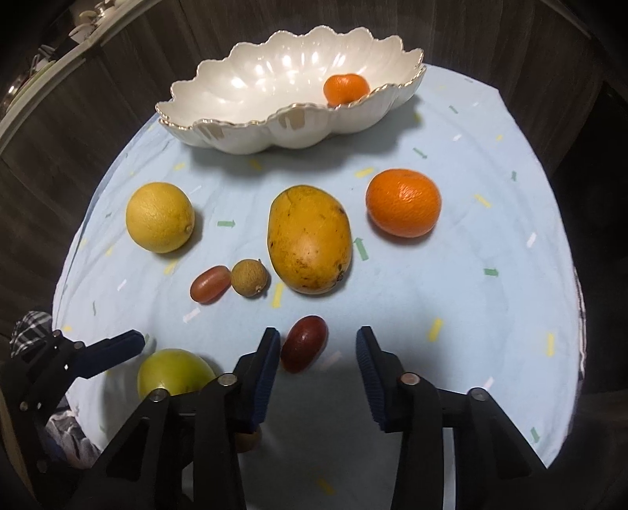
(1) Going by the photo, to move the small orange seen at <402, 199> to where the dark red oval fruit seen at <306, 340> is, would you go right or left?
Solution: left
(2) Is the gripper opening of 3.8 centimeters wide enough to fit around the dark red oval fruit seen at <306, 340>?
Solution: Yep
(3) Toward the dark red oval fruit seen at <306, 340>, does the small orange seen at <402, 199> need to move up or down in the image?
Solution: down
